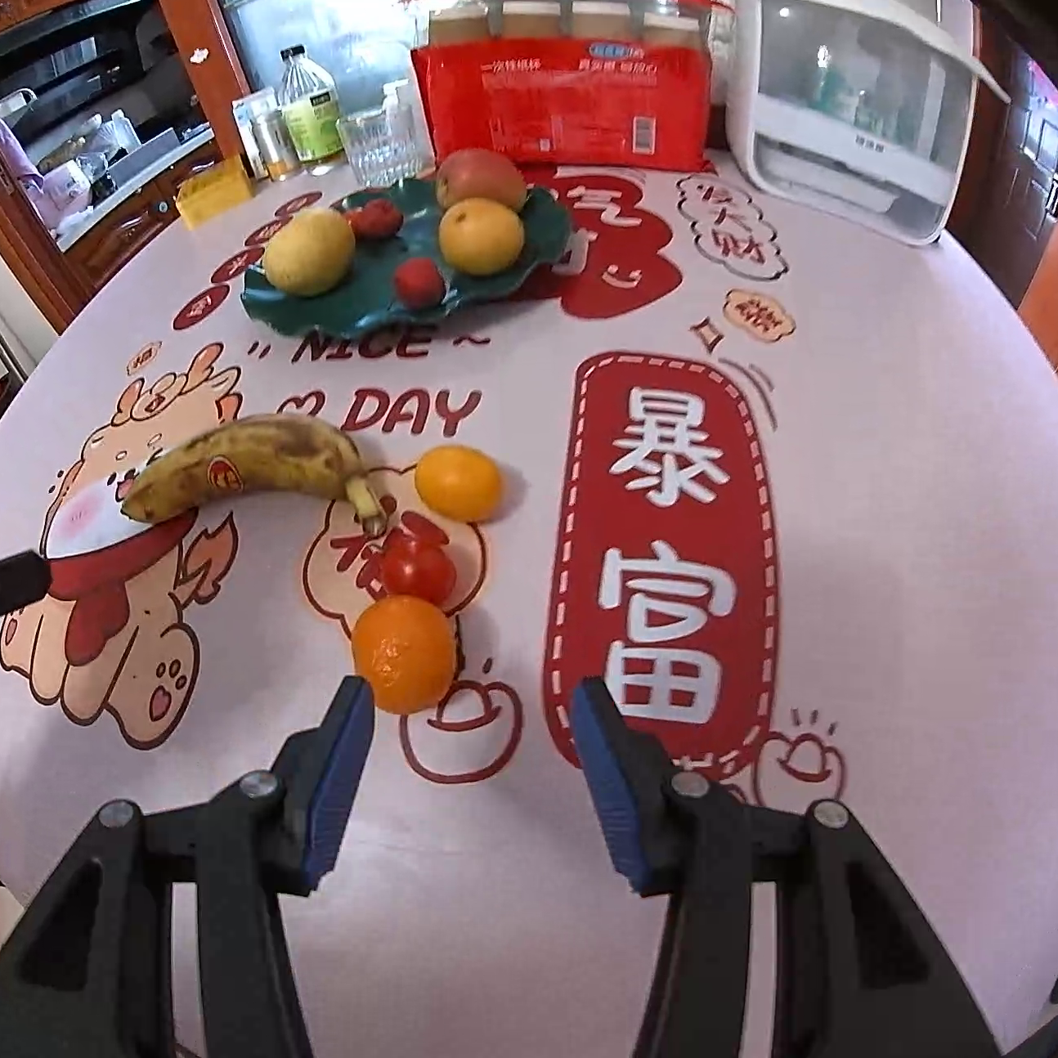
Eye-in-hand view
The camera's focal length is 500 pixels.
Q: Between the spotted banana and the yellow-orange citrus, which has the smaller pixel column number, counting from the image's left edge: the spotted banana or the yellow-orange citrus?
A: the spotted banana
Q: Does moving the spotted banana to the image centre require decreasing its x-coordinate?
A: no
